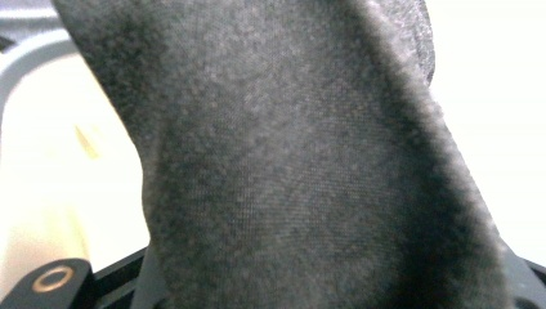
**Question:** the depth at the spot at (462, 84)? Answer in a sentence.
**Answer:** The picture puts the spot at (462, 84) at a depth of 0.315 m.

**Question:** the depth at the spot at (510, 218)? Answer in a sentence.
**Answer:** The picture puts the spot at (510, 218) at a depth of 0.234 m.

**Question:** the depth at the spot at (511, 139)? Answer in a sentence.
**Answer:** The picture puts the spot at (511, 139) at a depth of 0.283 m.

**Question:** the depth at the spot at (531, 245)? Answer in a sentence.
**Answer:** The picture puts the spot at (531, 245) at a depth of 0.224 m.

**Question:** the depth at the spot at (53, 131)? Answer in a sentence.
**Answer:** The picture puts the spot at (53, 131) at a depth of 0.158 m.

